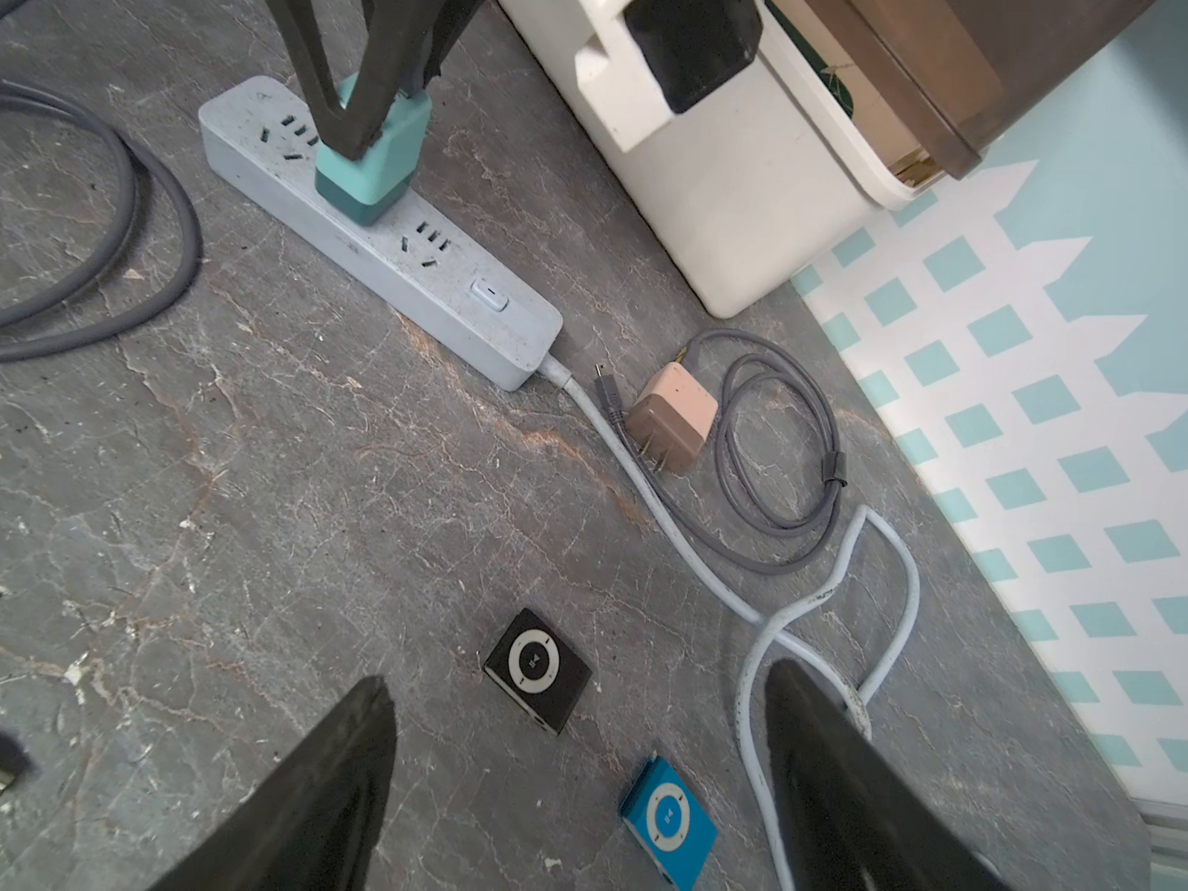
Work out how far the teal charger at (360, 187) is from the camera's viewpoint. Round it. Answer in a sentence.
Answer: Along the camera's viewing axis, the teal charger at (360, 187) is 0.20 m out.
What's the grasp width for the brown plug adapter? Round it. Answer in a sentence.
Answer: The estimated width of the brown plug adapter is 0.04 m.
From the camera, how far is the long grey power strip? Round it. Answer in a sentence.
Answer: From where the picture was taken, the long grey power strip is about 0.23 m away.
